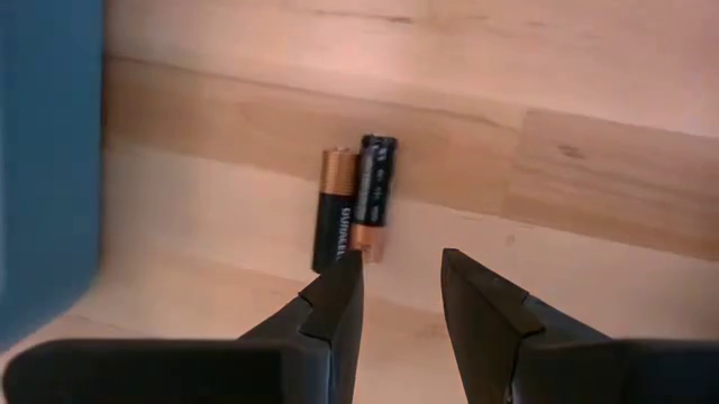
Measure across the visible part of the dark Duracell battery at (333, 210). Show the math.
Physical size ≈ 1.3 cm
Endpoints: (318, 209), (352, 212)
Apparent size = √((352 − 318)² + (212 − 209)²) = 34 px
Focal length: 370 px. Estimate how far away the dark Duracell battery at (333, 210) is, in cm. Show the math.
Depth = focal length × physical size / apparent size = 370 × 1.3 / 34 = 14.1 cm
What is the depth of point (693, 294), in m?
0.135
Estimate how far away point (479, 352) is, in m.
0.080
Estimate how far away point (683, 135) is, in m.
0.127
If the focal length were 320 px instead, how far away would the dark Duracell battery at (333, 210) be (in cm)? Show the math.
Depth = focal length × physical size / apparent size = 320 × 1.3 / 34 = 12.2 cm
